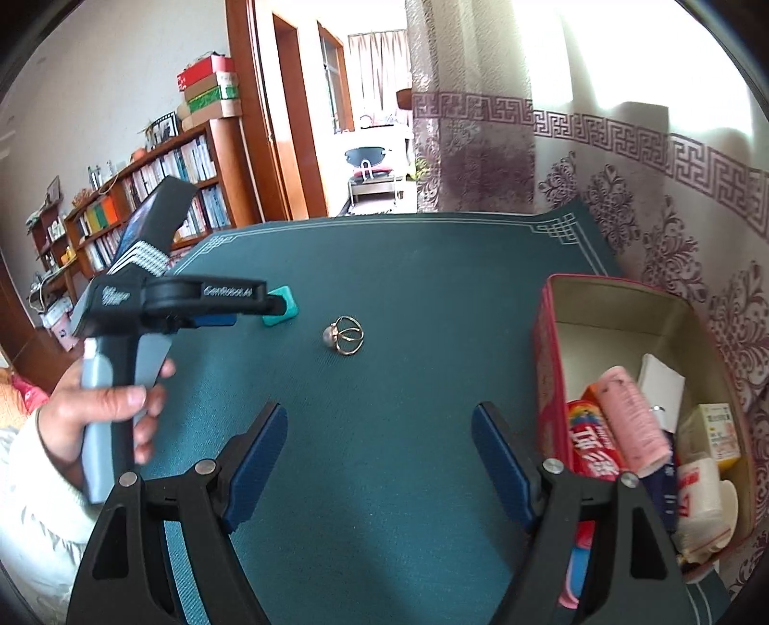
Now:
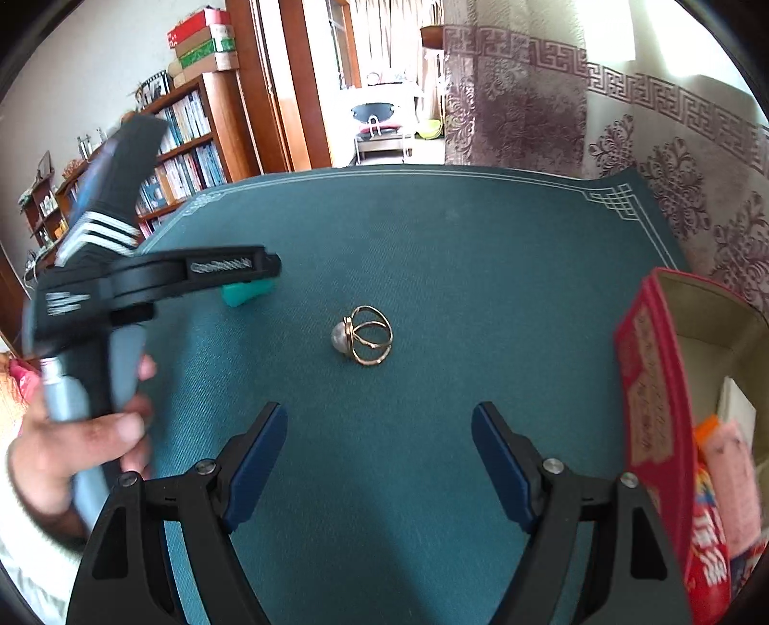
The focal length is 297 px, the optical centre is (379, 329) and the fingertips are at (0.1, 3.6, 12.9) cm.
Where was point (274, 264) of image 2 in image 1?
[274, 300]
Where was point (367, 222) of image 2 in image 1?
[349, 260]
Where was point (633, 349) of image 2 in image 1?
[538, 340]
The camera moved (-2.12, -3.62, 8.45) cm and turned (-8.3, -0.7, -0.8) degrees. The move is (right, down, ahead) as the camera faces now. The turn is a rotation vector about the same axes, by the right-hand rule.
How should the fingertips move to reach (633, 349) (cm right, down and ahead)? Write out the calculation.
In image 1: (538, 340)
Lens distortion: too large to triangulate
Depth by eye ≈ 13.1 cm
Right of the camera ≈ 15.5 cm
Down from the camera ≈ 1.3 cm
Offset = (right, down, depth) - fingertips = (15.5, 1.3, 13.1) - (0.1, 3.6, 12.9) = (15.4, -2.3, 0.2) cm
Is that point where the fingertips would close? no
